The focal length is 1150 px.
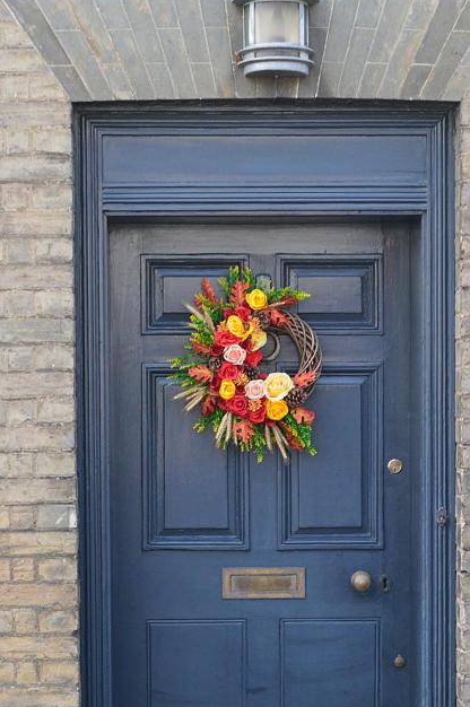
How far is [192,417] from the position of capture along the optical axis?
14.6 feet

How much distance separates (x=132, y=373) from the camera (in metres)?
4.43

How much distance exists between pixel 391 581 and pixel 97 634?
115 centimetres

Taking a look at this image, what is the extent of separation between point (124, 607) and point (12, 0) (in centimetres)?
229

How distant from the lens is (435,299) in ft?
14.1

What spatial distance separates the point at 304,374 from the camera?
4.36 metres

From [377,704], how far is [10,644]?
145 cm

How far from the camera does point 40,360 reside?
4.18 metres

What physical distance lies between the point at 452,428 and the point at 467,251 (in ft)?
2.16

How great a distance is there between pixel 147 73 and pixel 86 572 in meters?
1.85

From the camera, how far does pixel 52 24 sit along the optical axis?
4167 mm

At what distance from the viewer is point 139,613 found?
4.44m

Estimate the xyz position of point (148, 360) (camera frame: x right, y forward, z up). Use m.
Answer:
(-0.33, 4.43, -0.03)

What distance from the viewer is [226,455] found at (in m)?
4.44

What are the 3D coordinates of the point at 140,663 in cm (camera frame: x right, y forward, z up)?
(-37, 444, -121)

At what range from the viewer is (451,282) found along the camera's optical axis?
14.1 feet

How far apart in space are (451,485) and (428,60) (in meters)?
1.56

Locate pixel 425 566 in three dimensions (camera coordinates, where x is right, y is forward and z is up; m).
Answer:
(0.72, 4.32, -0.81)
